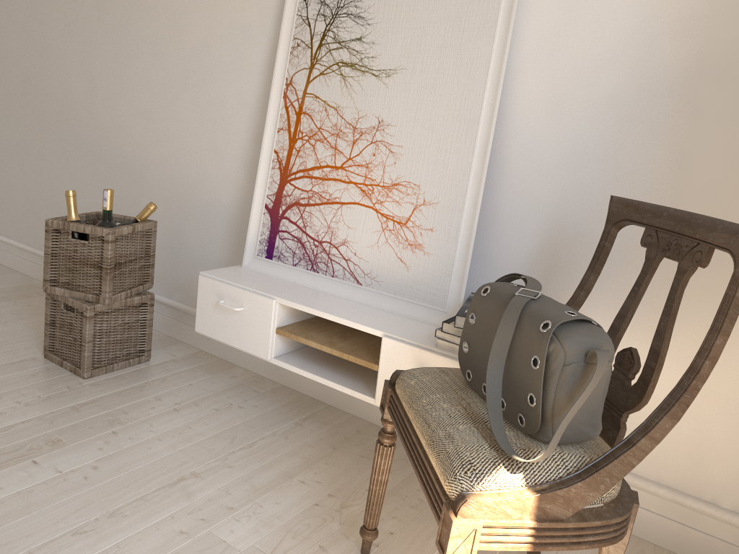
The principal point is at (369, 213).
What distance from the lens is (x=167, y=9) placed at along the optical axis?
265 cm

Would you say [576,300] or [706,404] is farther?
[706,404]

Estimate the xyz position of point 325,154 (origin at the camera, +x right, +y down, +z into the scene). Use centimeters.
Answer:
(-14, -19, 208)

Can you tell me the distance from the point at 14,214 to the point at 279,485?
8.30 feet

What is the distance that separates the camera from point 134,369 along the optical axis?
236 cm

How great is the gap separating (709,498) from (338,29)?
1685mm

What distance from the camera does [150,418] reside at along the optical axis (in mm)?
2016

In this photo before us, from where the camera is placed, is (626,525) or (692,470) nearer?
(626,525)

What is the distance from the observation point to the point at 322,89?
210cm

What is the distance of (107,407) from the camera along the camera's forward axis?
2.05 metres

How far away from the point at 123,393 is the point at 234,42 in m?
1.33

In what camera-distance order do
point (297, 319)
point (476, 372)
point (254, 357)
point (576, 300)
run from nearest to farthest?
point (476, 372) < point (576, 300) < point (297, 319) < point (254, 357)

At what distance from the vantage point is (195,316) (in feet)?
8.62

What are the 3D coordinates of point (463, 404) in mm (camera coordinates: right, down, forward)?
(180, 366, 1218)

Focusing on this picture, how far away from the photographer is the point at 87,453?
5.84 ft

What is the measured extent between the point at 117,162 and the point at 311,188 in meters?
1.25

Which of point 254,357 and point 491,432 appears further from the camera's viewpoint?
point 254,357

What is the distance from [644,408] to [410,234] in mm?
776

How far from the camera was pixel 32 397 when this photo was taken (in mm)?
2068

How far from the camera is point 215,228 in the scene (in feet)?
8.37

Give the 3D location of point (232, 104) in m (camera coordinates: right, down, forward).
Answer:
(-0.53, -0.42, 2.46)

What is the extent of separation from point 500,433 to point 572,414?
13 cm

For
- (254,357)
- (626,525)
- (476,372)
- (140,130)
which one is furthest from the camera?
(140,130)
